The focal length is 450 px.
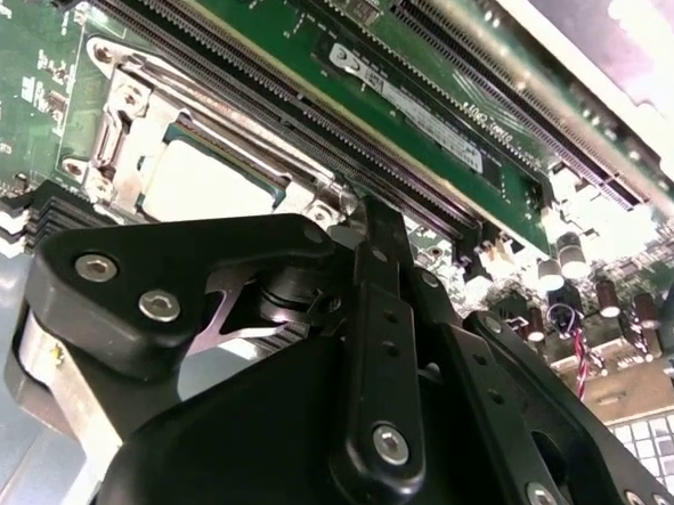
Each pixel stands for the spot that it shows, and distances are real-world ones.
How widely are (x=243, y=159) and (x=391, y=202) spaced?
5.1cm

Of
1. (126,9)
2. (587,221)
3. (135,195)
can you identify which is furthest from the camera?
(135,195)

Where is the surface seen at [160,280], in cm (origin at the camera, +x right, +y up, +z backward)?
(-3.0, -0.5, -7.8)

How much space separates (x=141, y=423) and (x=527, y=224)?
99 millimetres

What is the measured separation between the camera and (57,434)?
180 mm

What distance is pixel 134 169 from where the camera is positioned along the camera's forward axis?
15.6cm

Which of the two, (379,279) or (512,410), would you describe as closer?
(512,410)

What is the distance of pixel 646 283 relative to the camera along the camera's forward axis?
0.16 meters

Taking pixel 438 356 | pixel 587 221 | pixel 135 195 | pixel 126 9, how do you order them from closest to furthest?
1. pixel 438 356
2. pixel 126 9
3. pixel 587 221
4. pixel 135 195

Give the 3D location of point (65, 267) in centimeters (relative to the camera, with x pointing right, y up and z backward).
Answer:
(-4.3, -0.2, -7.1)

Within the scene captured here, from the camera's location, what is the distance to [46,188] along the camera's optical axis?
6.99 inches

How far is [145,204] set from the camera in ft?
0.55

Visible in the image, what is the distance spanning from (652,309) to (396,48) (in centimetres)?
13.0

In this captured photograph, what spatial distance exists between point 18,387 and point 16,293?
14.3 centimetres

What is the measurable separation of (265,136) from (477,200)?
0.224ft

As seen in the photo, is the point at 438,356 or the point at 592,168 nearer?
the point at 438,356

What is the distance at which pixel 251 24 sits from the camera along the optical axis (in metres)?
0.09

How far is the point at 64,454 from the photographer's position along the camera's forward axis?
7.05 inches

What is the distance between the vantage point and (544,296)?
17.4cm

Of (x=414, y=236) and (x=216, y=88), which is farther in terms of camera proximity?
(x=414, y=236)

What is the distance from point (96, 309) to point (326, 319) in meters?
0.05

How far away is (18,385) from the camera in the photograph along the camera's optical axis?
0.265 feet

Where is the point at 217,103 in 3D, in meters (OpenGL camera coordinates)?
(-0.036, 0.045, -0.135)
